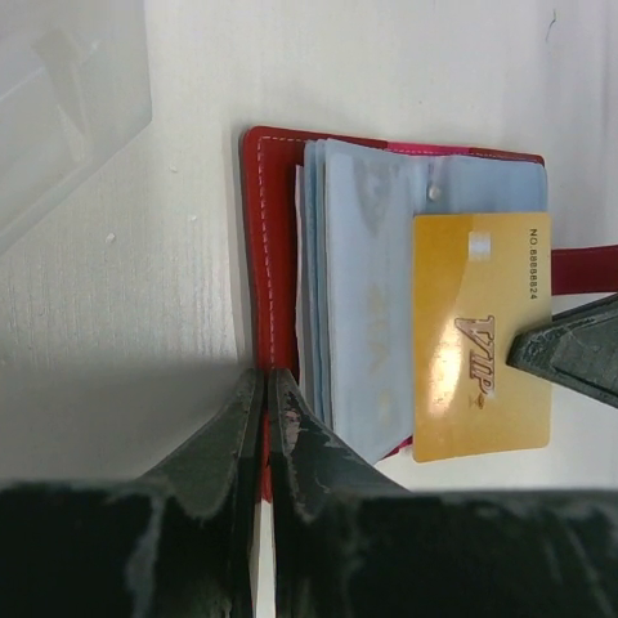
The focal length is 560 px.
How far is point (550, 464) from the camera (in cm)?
26.9
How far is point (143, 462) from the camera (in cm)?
13.1
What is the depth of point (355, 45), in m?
0.167
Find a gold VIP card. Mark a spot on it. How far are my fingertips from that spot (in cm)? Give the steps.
Where the fingertips would meet: at (265, 380), depth ~ 14.9 cm
Gold VIP card: at (482, 254), depth ~ 18.5 cm
Ahead = object depth - fingertip depth = 18.5 - 14.9 = 3.6 cm
Right of the fingertips ~ 7.2 cm
Down from the fingertips ~ -3.7 cm
Distance = sqrt(ahead**2 + right**2 + down**2) = sqrt(3.6**2 + 7.2**2 + (-3.7)**2) = 8.9 cm
